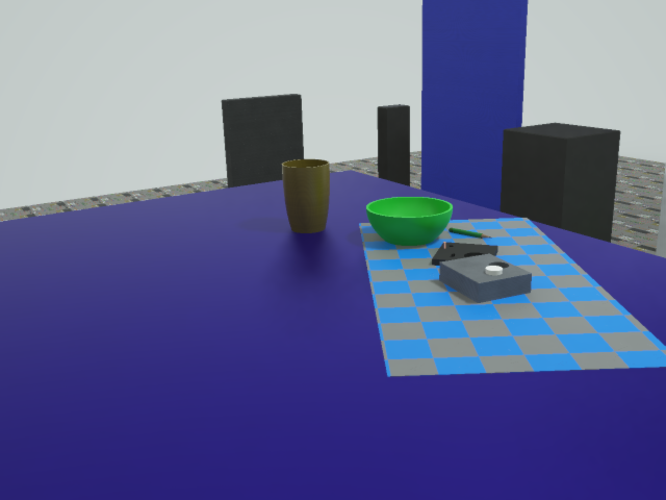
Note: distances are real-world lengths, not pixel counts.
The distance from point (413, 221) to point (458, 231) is 146 mm.
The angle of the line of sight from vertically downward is 73 degrees.
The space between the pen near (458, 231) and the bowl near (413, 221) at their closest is 25 mm.
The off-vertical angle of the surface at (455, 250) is 88 degrees.
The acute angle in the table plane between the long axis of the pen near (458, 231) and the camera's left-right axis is 42 degrees.
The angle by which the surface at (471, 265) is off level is 0 degrees.
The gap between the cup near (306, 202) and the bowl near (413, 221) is 90 mm.
